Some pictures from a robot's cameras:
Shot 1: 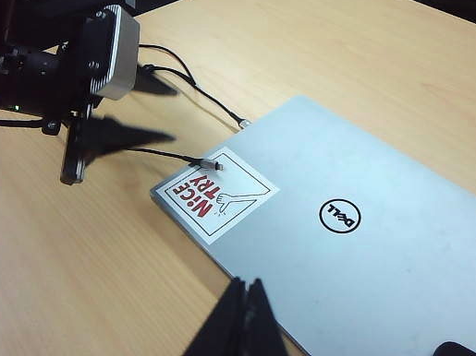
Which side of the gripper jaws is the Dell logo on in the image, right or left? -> Right
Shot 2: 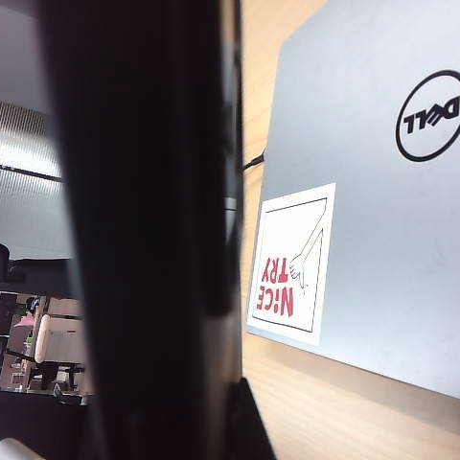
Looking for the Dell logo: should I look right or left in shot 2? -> Right
